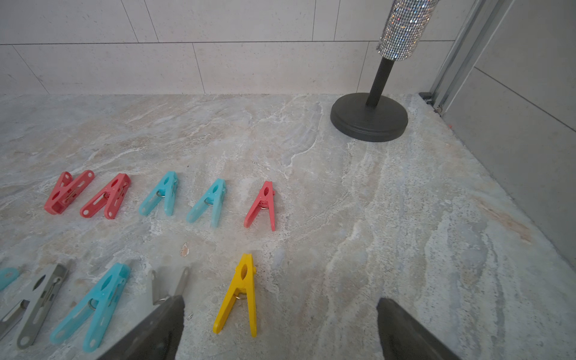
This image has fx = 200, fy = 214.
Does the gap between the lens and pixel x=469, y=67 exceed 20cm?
yes
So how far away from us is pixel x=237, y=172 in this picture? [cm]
25.1cm
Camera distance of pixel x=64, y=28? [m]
0.348m
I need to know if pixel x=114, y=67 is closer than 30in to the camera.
yes
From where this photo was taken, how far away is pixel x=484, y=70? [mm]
307mm
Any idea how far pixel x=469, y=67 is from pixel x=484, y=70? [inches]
1.0in
